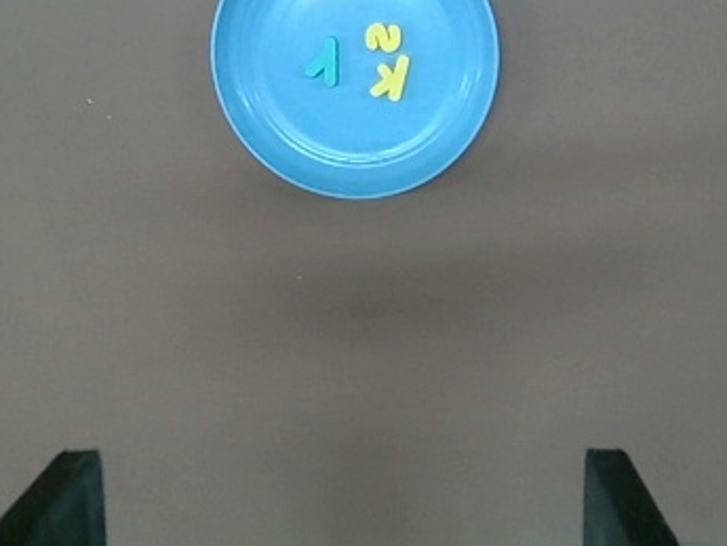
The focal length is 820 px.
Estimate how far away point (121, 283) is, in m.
0.631
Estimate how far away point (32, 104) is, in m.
0.602
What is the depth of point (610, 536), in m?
0.131
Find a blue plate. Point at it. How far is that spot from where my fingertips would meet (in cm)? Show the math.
Where the fingertips would meet: at (347, 467), depth ≈ 16.4 cm
Blue plate: at (357, 43), depth ≈ 57.5 cm
Forward = object depth − fingertip depth = 57.5 − 16.4 = 41.1 cm
Right of the fingertips ≈ -1.9 cm
Down from the fingertips ≈ -14.4 cm
Total distance = √(forward² + right² + down²) = √(41.1² + (-1.9)² + (-14.4)²) = 43.6 cm
